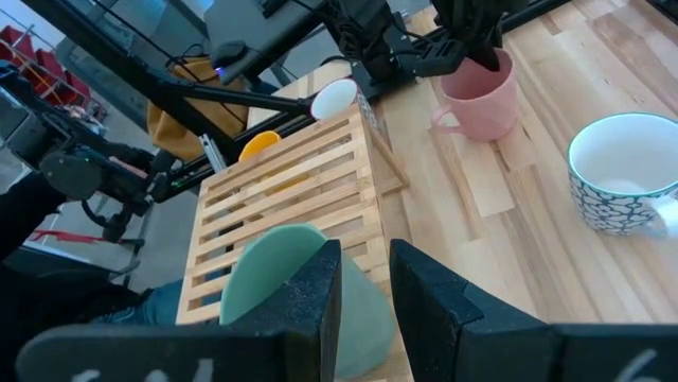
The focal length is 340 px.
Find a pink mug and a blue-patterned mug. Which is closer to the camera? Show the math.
Pink mug: pixel (481, 104), depth ≈ 41.7 cm
Blue-patterned mug: pixel (622, 154), depth ≈ 32.1 cm
Depths: 32.1 < 41.7
Closer: blue-patterned mug
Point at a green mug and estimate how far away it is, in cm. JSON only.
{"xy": [281, 250], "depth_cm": 22.6}
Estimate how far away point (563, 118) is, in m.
0.441
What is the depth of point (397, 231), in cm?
48.2
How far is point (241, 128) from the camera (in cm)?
80.9
